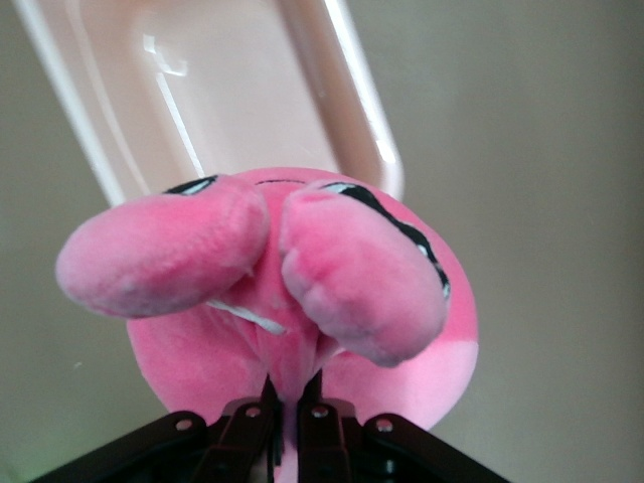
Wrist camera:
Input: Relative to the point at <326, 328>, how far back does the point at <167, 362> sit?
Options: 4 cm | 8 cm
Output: 4 cm
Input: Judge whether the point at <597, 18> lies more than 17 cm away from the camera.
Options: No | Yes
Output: Yes
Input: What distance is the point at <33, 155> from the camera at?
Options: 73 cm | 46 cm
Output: 46 cm
